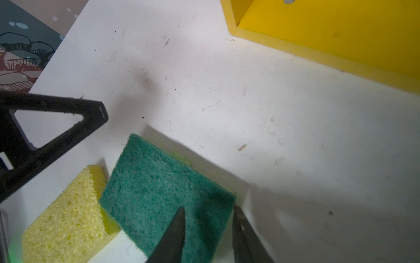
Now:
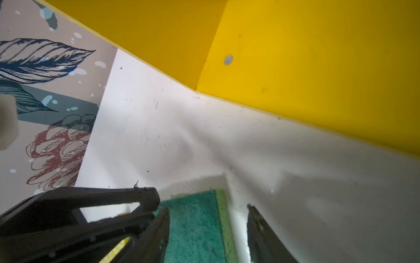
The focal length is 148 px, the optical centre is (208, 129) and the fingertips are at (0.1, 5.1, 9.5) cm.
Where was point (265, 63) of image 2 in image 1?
[342, 7]
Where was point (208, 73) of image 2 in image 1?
[259, 10]
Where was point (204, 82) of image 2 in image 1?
[251, 19]
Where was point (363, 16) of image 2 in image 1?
out of view
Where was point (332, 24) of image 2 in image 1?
out of view
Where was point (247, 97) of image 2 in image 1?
[313, 40]
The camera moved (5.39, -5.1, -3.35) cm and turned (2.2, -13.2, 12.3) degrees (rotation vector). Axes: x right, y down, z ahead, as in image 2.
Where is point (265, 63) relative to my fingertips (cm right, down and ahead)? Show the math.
Same point in image 1: (342, 7)
Lens distortion: small
Corrected for the turn = (342, 7) rotated by (-2.2, 13.2, -12.3) degrees = (374, -48)
Parallax in y = -48 - 63 = -111 px
Pixels from centre = -48 - 129 = -177 px
Depth = (focal length × move down - pixels from centre × move ahead) / parallax = (148 × (-5.1) - (-177) × (-3.35)) / (-111) = (-754.8 - 592.95) / (-111) = -1347.75 / (-111) = 12.1 cm
Right of the camera ≈ 4.7 cm
Down from the camera ≈ -5.1 cm
Offset = (right, down, depth) - fingertips = (4.7, -5.1, 12.1) - (0.1, 5.1, 9.5) = (4.6, -10.2, 2.6) cm
Would the fingertips close on that exact spot? no
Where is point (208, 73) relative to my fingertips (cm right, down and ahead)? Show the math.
Same point in image 1: (259, 10)
Lens distortion: small
Corrected for the turn = (259, 10) rotated by (-2.2, 13.2, -12.3) degrees = (269, -3)
Parallax in y = -3 - 73 = -76 px
Pixels from centre = -3 - 129 = -132 px
Depth = (focal length × move down - pixels from centre × move ahead) / parallax = (148 × (-5.1) - (-132) × (-3.35)) / (-76) = (-754.8 - 442.2) / (-76) = -1197 / (-76) = 15.8 cm
Right of the camera ≈ 0.0 cm
Down from the camera ≈ -5.6 cm
Offset = (right, down, depth) - fingertips = (0.0, -5.6, 15.8) - (0.1, 5.1, 9.5) = (-0.1, -10.7, 6.3) cm
Would the fingertips close on that exact spot? no
